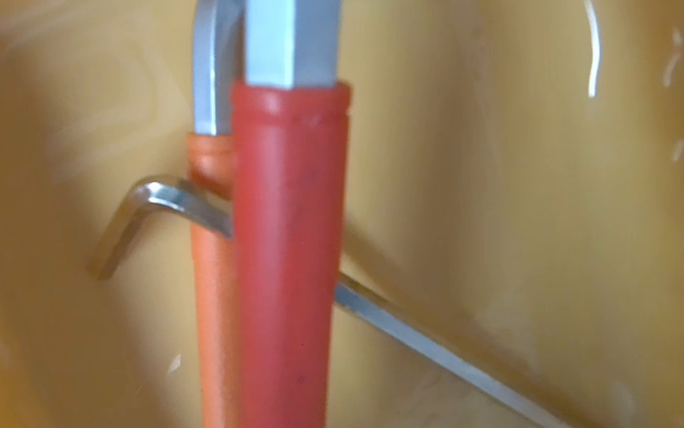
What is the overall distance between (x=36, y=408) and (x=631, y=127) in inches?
5.39

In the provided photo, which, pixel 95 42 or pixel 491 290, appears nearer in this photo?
pixel 95 42

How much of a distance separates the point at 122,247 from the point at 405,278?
61 millimetres

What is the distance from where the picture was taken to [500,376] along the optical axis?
12.1cm

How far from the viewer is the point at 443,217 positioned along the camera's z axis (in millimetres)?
110

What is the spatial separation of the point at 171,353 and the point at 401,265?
0.055 metres

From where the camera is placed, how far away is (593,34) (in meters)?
0.102

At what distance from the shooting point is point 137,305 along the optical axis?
106 mm

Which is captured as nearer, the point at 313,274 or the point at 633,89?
the point at 313,274

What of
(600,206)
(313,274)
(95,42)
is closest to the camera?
(313,274)

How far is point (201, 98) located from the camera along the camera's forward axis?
87mm

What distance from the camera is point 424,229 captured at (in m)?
0.111

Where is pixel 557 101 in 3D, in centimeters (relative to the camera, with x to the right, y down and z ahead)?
(4.1, -2.0, 10.5)

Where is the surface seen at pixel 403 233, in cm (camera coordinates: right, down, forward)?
(1.2, 0.4, 11.0)

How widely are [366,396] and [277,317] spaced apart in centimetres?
6.5

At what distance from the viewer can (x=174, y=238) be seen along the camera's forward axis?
0.103 m

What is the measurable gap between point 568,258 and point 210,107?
8.1 centimetres

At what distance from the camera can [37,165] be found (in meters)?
0.095

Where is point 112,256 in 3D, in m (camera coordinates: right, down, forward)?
(-0.049, 0.008, 0.101)

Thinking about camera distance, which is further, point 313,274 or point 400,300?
point 400,300

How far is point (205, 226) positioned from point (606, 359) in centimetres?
9.6

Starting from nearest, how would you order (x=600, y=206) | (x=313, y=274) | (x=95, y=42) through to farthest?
(x=313, y=274)
(x=95, y=42)
(x=600, y=206)

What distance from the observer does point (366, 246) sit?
0.110 metres
